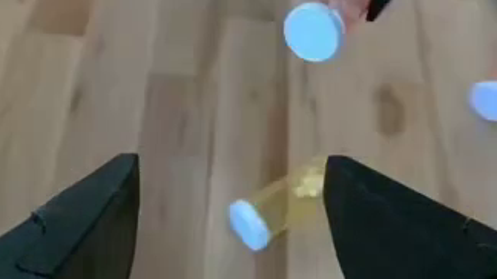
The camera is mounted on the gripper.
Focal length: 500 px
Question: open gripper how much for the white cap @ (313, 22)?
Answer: Maybe 2.8 cm.

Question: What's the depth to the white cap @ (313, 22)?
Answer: I'd estimate 23.3 cm.

